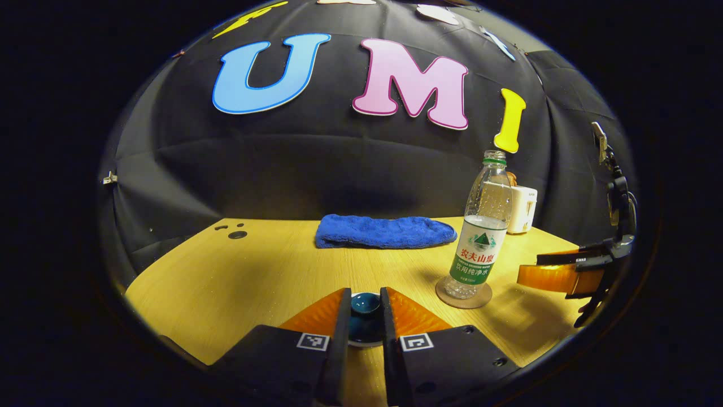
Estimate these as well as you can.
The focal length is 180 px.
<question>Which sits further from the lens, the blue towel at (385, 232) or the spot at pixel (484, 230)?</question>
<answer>the blue towel at (385, 232)</answer>
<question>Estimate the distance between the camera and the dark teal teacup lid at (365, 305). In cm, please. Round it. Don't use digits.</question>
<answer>twelve centimetres</answer>
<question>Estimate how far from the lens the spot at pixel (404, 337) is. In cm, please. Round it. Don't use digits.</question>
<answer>seven centimetres</answer>
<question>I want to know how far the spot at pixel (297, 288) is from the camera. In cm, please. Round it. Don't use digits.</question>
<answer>twenty-four centimetres</answer>
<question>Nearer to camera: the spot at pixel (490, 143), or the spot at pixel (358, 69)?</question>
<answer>the spot at pixel (358, 69)</answer>
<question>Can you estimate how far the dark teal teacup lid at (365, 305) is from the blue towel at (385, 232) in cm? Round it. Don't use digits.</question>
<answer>thirty-three centimetres</answer>
